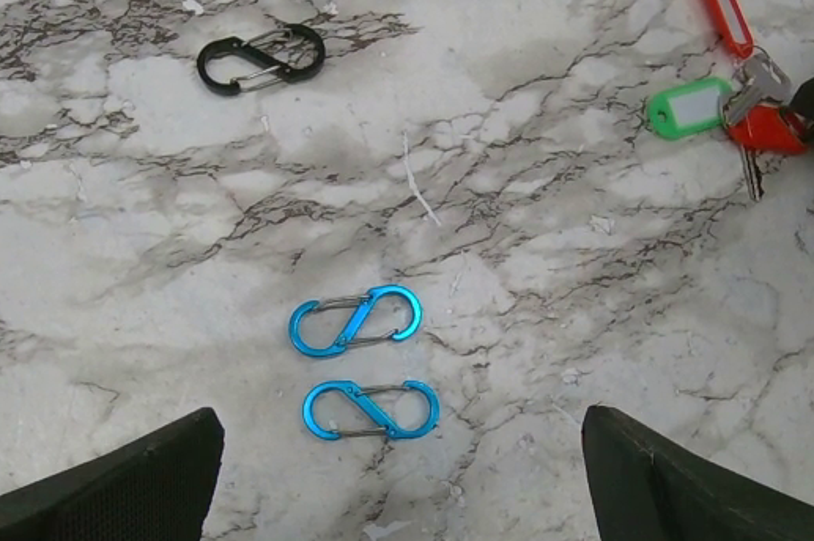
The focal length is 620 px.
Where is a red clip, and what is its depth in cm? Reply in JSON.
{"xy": [770, 131], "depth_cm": 28.4}
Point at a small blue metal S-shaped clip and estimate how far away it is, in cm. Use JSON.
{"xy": [366, 304], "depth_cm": 24.0}
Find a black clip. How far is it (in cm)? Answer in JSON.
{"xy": [295, 36], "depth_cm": 25.5}
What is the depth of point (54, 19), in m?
0.238
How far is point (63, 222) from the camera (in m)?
0.229
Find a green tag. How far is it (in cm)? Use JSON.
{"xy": [680, 112], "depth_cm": 27.9}
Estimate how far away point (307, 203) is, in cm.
24.7
